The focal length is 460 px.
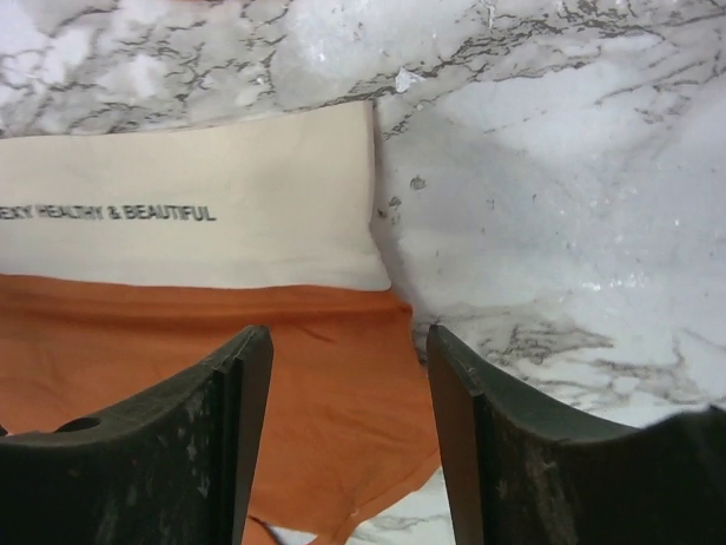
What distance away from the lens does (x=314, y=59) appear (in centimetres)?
17.0

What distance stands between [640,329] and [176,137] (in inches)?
8.15

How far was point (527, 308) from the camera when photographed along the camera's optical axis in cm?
18.9

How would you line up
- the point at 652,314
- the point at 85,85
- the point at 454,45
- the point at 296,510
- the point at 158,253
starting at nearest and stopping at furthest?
the point at 454,45 < the point at 652,314 < the point at 85,85 < the point at 158,253 < the point at 296,510

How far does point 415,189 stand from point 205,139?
9.1 cm

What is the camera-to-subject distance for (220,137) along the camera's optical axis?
0.633 feet

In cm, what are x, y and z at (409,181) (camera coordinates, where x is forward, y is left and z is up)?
(18.0, -1.8, 3.5)

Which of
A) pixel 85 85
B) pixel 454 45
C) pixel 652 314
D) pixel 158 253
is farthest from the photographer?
pixel 158 253

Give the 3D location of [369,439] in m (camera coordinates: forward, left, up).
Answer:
(0.240, -0.003, -0.087)

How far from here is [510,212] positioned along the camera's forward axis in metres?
0.174

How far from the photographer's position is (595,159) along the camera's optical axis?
0.521 feet

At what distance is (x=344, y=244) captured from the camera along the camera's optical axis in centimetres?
19.9

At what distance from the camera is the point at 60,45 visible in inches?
7.67

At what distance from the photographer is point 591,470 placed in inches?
1.64

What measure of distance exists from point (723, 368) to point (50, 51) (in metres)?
0.306

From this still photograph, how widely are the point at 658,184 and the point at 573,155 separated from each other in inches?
1.20

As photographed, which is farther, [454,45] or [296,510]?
[296,510]

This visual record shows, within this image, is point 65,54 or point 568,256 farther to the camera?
point 65,54

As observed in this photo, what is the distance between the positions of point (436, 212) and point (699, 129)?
0.090 meters

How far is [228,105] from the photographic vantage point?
0.186m

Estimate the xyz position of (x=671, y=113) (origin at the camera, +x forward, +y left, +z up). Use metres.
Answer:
(0.147, -0.100, 0.051)

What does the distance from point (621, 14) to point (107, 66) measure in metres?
0.194

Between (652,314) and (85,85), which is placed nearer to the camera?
(652,314)
